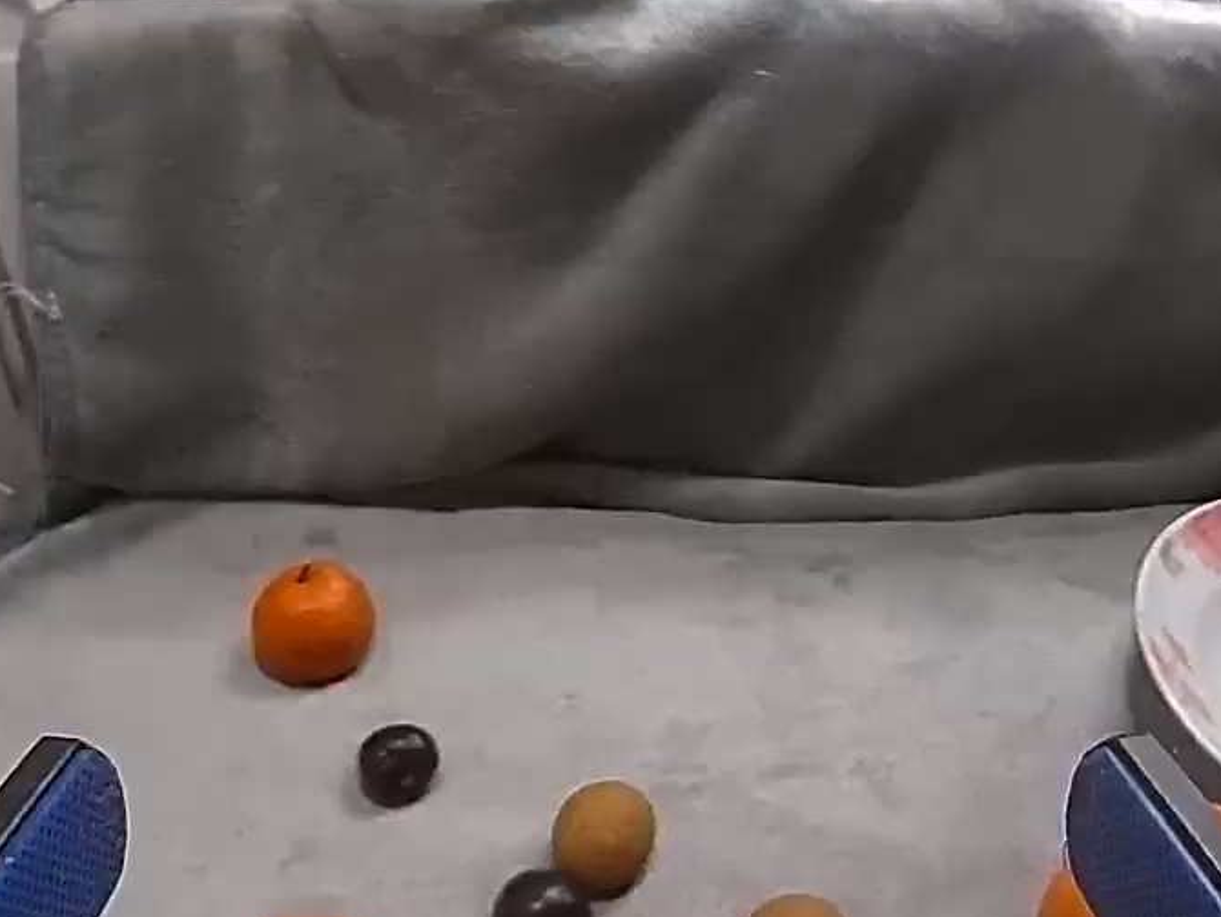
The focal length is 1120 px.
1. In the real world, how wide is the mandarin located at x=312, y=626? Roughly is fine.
42 millimetres
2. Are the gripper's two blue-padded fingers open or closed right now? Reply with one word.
Open
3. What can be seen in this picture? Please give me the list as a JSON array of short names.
["orange fruits", "dark purple round fruits", "brownish-yellow round fruits", "patterned white dish", "blue gripper fingers", "grey cloth", "grey surface"]
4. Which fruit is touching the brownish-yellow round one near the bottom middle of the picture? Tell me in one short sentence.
A dark purple round fruit is touching it.
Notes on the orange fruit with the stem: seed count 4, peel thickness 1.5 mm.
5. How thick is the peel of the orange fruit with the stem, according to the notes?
1.5 mm
